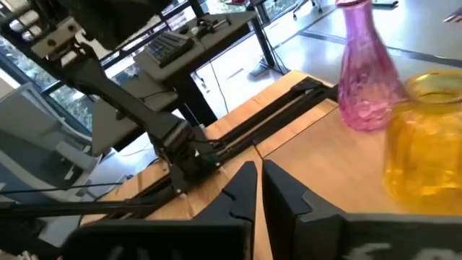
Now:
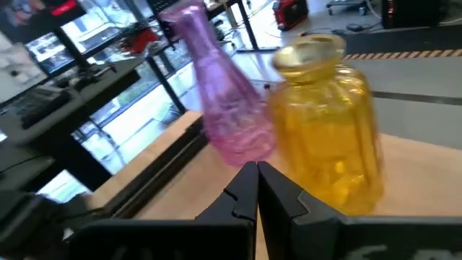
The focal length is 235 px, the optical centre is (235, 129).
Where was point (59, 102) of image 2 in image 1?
[186, 47]
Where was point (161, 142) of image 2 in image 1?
[265, 95]
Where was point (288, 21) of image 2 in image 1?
out of view
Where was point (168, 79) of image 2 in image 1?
[263, 30]
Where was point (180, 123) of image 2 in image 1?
[283, 81]
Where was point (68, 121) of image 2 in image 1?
[191, 65]
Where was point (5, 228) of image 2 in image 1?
[169, 138]
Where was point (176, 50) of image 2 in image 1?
[276, 1]
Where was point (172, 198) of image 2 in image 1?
[275, 144]
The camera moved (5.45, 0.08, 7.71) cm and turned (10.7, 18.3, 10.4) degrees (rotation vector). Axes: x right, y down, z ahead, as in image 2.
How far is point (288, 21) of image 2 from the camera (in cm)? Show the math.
Same point in image 1: out of view, so can't triangulate
Depth by eye ≈ 326.2 cm
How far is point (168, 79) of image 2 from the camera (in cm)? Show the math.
Same point in image 1: (263, 30)
Lens distortion: small
Without the rotation = (263, 30) rotated by (-10.7, -18.3, -10.4) degrees = (174, 80)
Parallax in x = 174 - 168 = 6 px, too small to triangulate
Depth by eye ≈ 354.6 cm
